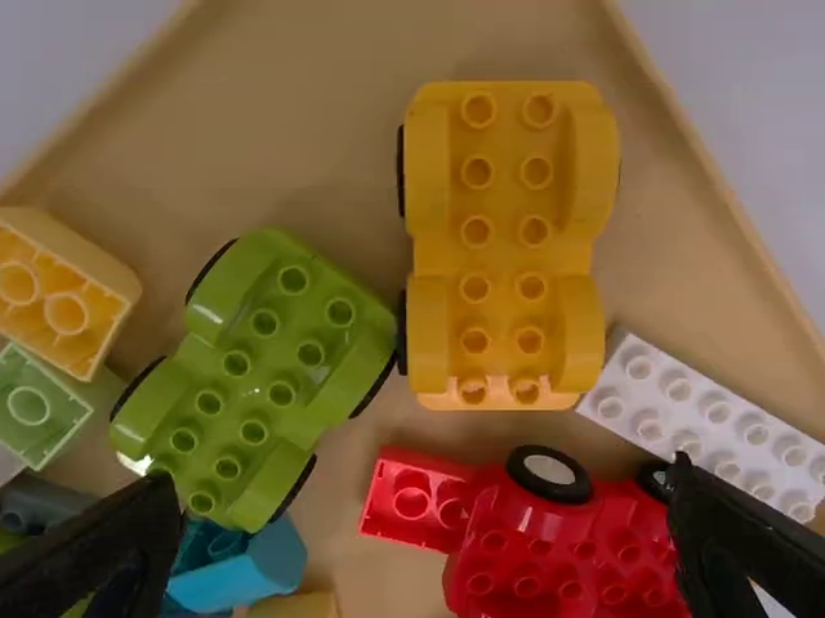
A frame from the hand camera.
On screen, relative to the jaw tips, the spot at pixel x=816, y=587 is lower.
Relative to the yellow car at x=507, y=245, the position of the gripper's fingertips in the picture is lower.
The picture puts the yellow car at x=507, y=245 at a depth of 14 cm.
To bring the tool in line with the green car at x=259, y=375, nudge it left.
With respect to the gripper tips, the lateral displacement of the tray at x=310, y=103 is 4 cm left.
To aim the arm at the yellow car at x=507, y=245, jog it 2 cm right and 3 cm up.
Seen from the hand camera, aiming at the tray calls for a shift up.
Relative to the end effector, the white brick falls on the right.
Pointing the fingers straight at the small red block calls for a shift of 0 cm left and 6 cm down.
